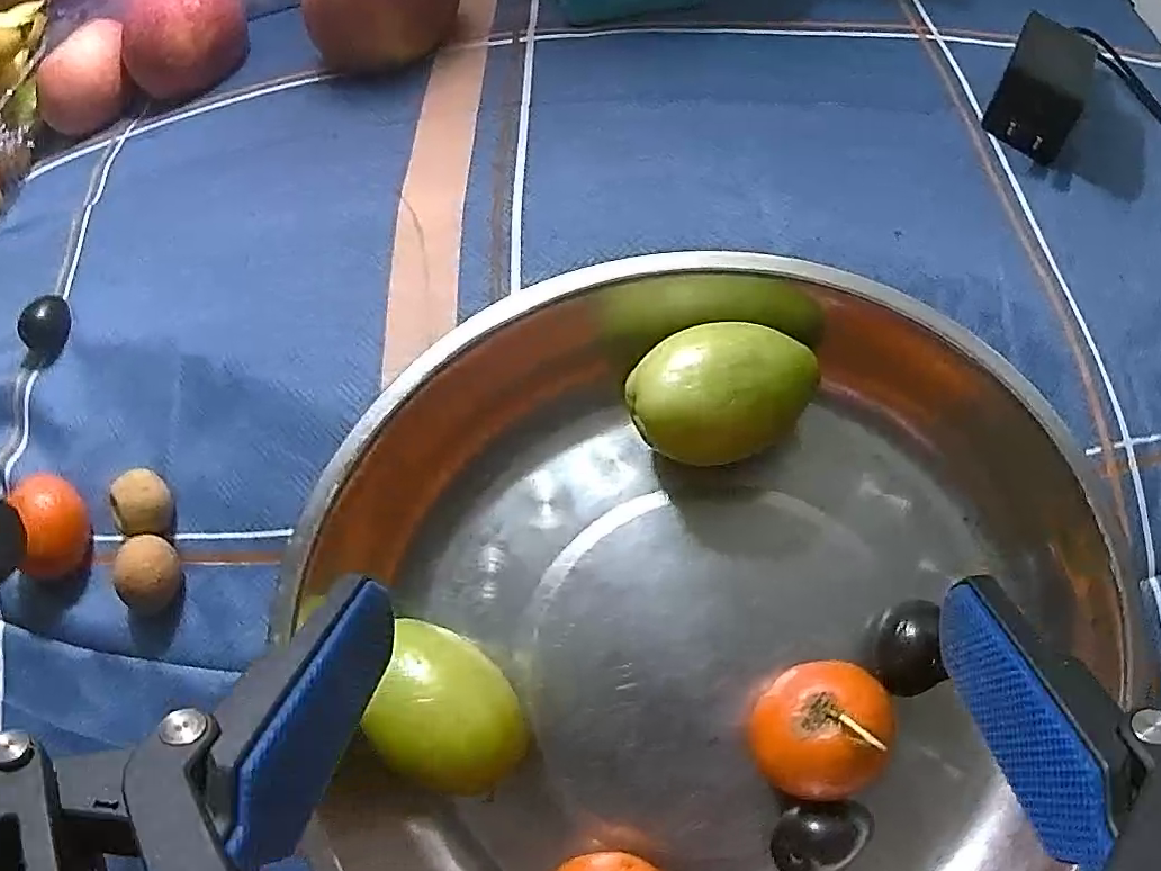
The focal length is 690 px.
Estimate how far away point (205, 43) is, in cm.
26.8
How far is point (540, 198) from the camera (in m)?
0.244
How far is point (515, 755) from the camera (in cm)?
15.1
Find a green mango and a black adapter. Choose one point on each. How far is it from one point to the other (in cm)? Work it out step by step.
Green mango: at (718, 389), depth ≈ 18.1 cm
Black adapter: at (1043, 95), depth ≈ 23.6 cm
Gap in the image plane ≈ 18.8 cm
Depth gap = 23.6 - 18.1 = 5.5 cm
Distance = √(gap in the image plane² + depth gap²) = √(18.8² + 5.5²) = 19.6 cm
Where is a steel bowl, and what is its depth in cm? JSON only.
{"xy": [637, 592], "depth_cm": 19.1}
